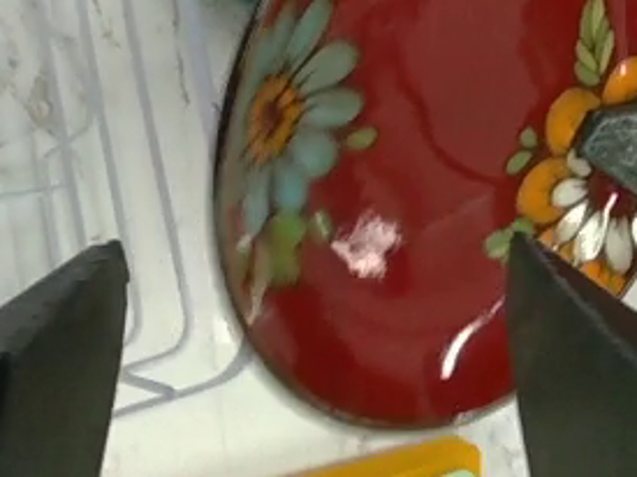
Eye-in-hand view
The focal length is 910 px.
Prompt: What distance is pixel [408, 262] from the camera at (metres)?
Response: 0.224

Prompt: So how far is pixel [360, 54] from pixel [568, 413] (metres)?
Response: 0.103

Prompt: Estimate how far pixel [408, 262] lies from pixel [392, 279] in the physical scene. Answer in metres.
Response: 0.006

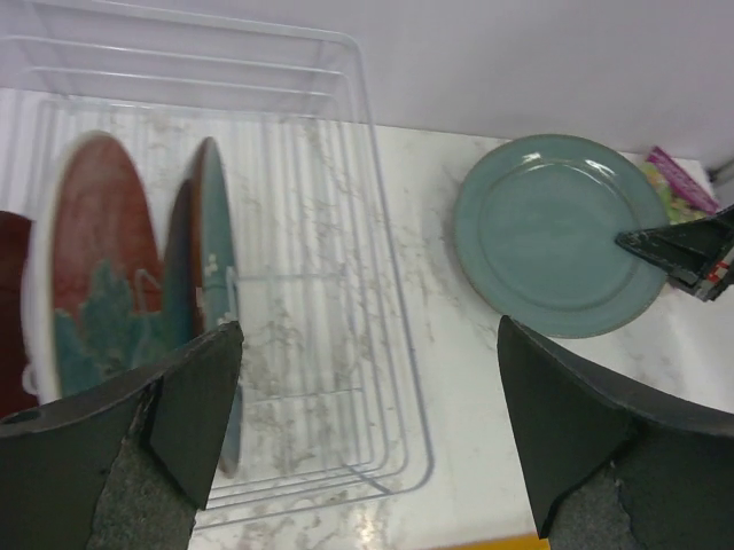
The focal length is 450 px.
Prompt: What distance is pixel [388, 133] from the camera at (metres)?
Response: 0.547

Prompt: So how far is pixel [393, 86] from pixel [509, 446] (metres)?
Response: 0.397

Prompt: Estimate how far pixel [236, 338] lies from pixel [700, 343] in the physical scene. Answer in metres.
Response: 0.623

